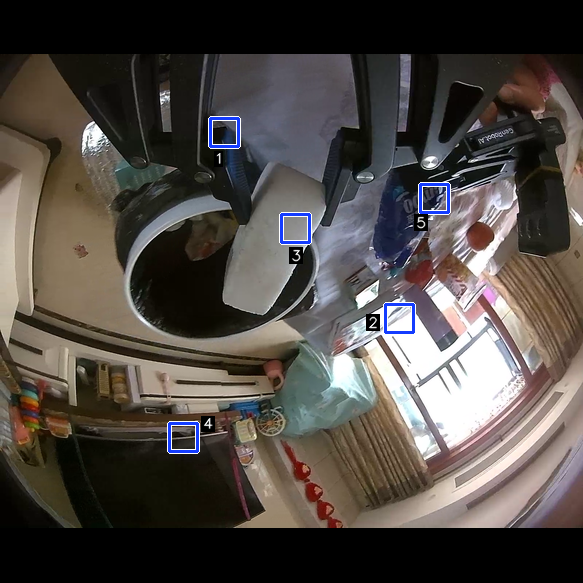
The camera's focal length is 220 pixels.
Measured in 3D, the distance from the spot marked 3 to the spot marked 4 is 1466 mm.
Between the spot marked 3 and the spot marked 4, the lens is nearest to the spot marked 3.
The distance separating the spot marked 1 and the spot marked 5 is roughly 172 mm.
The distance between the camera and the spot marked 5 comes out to 151 mm.
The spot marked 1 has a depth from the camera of 61 mm.
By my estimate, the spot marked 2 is 697 mm from the camera.
